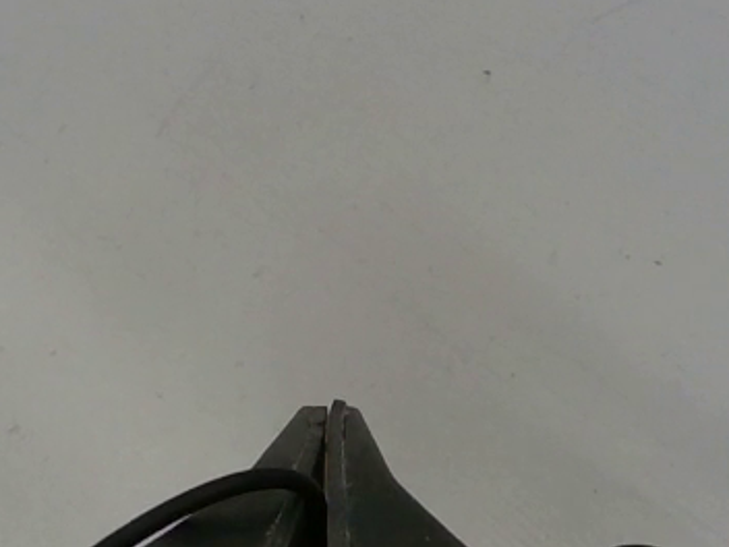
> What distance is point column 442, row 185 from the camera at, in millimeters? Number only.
456
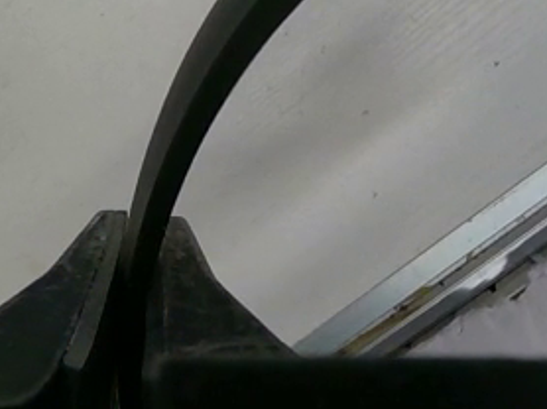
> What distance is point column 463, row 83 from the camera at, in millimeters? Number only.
348
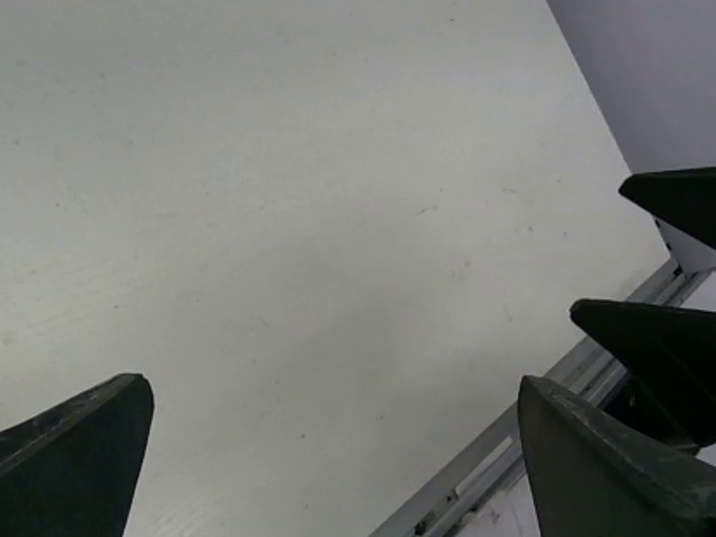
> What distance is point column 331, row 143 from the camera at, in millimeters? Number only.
463
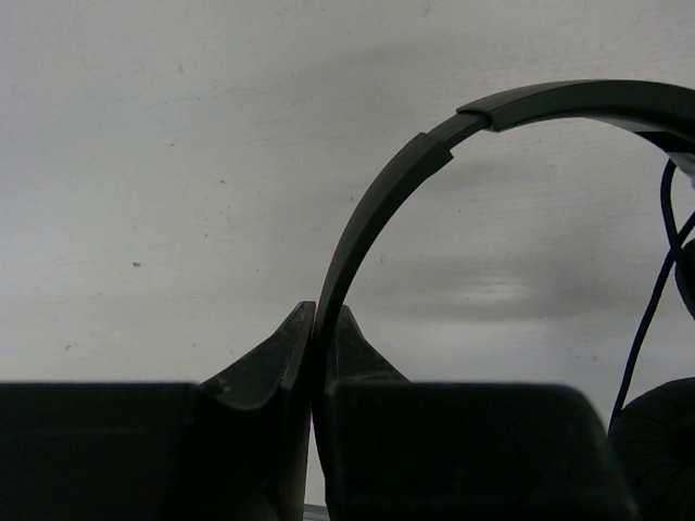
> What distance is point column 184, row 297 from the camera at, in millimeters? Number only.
336
